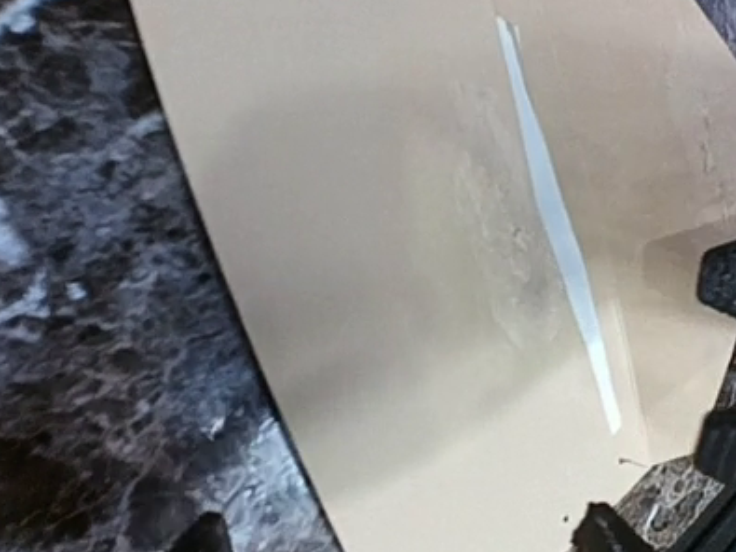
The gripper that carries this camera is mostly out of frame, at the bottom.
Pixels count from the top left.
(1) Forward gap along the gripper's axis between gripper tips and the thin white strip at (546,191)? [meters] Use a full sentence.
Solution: The axial distance from the jaws to the thin white strip at (546,191) is 0.09 m.
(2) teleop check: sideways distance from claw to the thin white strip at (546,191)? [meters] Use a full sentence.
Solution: The left/right gap between the gripper fingers and the thin white strip at (546,191) measures 0.04 m right.
